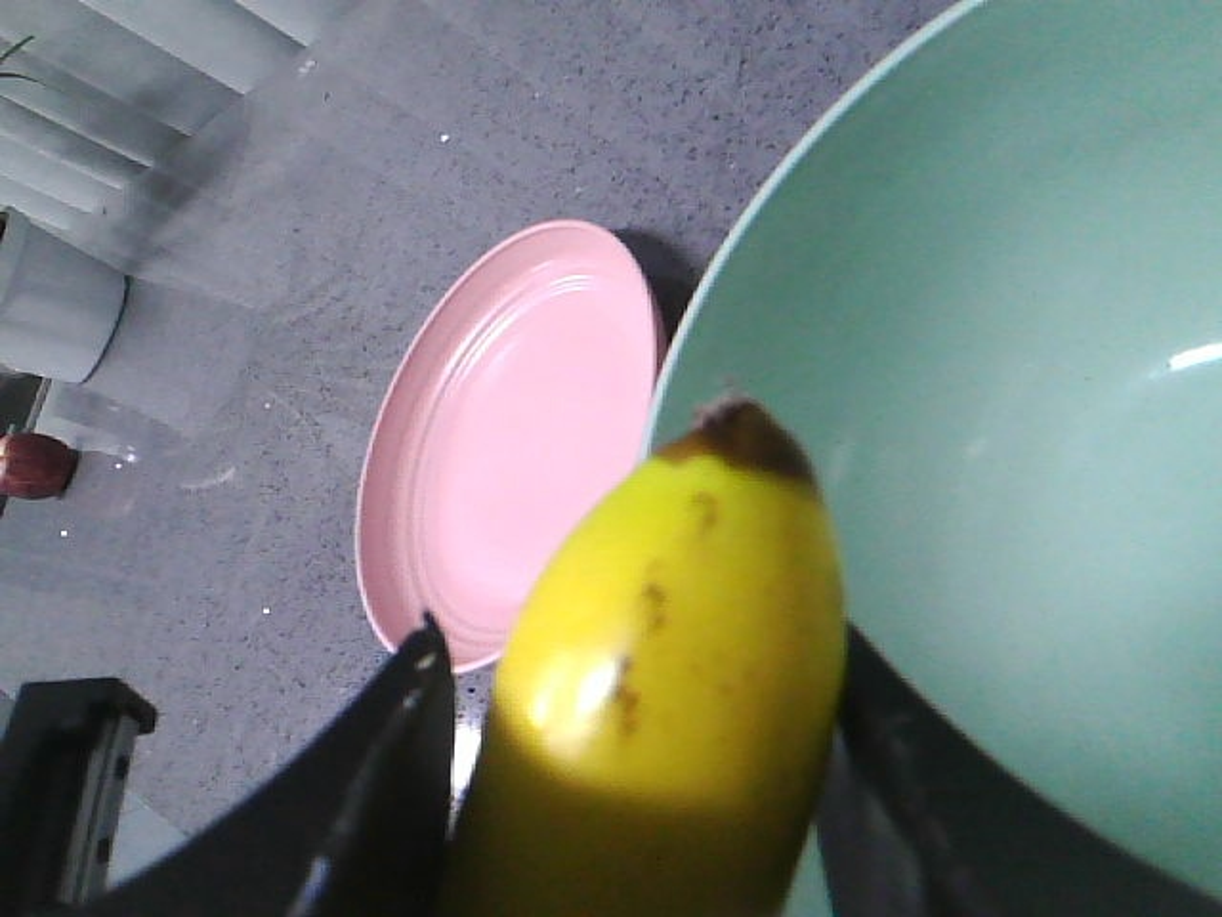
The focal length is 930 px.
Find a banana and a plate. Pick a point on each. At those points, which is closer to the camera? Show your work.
Banana: at (646, 782), depth ≈ 8.2 cm
Plate: at (516, 409), depth ≈ 41.6 cm
Compare the depths: 8.2 < 41.6
Closer: banana
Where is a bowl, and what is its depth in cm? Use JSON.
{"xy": [965, 291], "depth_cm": 22.5}
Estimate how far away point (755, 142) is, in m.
0.367
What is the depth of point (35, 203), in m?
1.338
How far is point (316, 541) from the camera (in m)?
0.518
